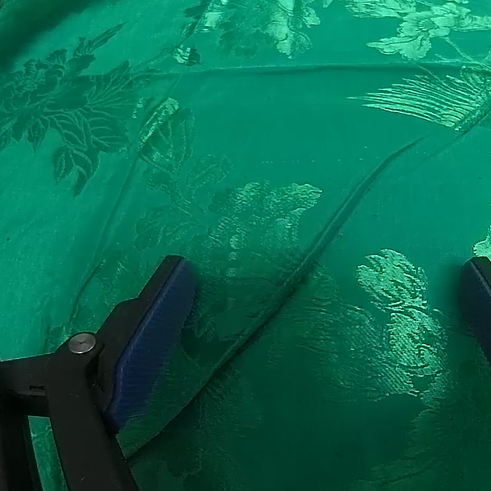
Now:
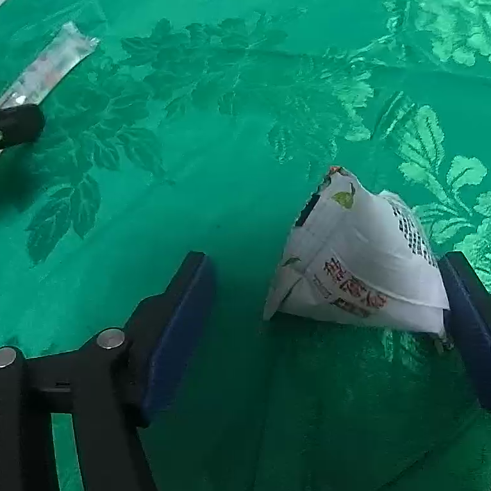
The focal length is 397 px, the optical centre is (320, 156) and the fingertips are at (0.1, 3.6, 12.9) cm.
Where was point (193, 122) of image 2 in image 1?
[10, 152]
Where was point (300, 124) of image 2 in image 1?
[79, 142]
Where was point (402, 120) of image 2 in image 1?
[161, 126]
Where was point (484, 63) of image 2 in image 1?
[269, 51]
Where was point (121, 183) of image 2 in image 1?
out of view
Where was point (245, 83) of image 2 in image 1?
[50, 110]
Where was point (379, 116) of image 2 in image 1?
[142, 125]
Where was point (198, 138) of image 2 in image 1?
[10, 166]
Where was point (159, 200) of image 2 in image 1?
out of view
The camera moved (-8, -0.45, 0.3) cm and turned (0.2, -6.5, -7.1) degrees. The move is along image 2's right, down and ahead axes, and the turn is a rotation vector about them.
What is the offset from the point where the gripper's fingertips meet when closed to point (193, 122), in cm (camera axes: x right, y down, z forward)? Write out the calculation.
In image 1: (10, 152)
Lens distortion: too large to triangulate
Depth ≈ 16.7 cm
Right of the camera ≈ -5.6 cm
Down from the camera ≈ -1.5 cm
From the fingertips = (right, down, depth) − fingertips = (-5.6, -1.5, 16.7) − (0.1, 3.6, 12.9) = (-5.7, -5.1, 3.8) cm
Would closing now pinch that exact spot? no
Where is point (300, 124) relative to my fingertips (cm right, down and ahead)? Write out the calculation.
In image 1: (79, 142)
Lens distortion: too large to triangulate
Depth ≈ 16.3 cm
Right of the camera = (x − centre x) × depth / focal length = (300 − 320) × 16.3 / 397 = -0.8 cm
Down from the camera = (y − centre y) × depth / focal length = (124 − 156) × 16.3 / 397 = -1.3 cm
From the fingertips = (right, down, depth) − fingertips = (-0.8, -1.3, 16.3) − (0.1, 3.6, 12.9) = (-0.9, -4.9, 3.4) cm
Would closing now pinch that exact spot? no
